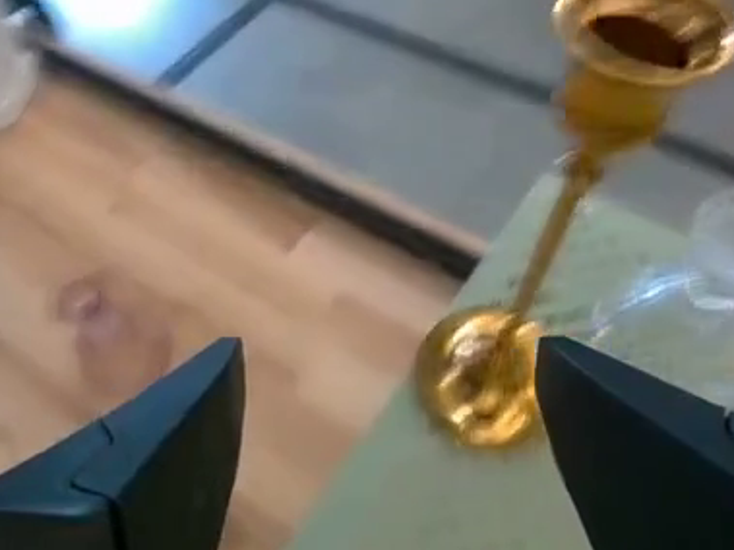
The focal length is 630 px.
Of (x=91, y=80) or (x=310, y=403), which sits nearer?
(x=310, y=403)

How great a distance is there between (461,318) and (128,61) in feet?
6.359

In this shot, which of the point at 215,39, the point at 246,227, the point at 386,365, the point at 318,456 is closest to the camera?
the point at 318,456

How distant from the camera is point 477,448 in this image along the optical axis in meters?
0.271

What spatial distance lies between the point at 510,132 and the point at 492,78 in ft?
0.709

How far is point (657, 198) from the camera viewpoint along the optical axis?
1.591 meters

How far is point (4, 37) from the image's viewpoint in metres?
0.561

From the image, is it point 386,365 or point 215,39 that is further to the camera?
point 215,39

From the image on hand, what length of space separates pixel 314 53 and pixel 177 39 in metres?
0.453

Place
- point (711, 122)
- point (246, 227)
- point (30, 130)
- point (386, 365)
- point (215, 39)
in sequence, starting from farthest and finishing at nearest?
point (215, 39) → point (711, 122) → point (30, 130) → point (246, 227) → point (386, 365)

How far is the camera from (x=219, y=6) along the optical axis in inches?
80.80

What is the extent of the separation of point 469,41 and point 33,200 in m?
1.636

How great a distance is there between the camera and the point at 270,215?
0.525 metres

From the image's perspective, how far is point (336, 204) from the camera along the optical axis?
522 millimetres

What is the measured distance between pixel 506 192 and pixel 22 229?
1.279 m

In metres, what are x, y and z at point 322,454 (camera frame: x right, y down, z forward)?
(-0.030, 0.119, 0.424)

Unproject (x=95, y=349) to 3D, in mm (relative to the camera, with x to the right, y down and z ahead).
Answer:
(-203, 56, 466)

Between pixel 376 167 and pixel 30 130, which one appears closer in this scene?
pixel 30 130

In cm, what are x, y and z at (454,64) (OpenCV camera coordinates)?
(25.6, -62.3, 186.9)

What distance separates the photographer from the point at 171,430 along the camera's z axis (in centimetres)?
7.0

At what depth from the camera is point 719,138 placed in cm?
168.4

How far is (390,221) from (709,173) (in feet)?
4.682

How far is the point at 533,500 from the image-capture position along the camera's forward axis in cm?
26.0
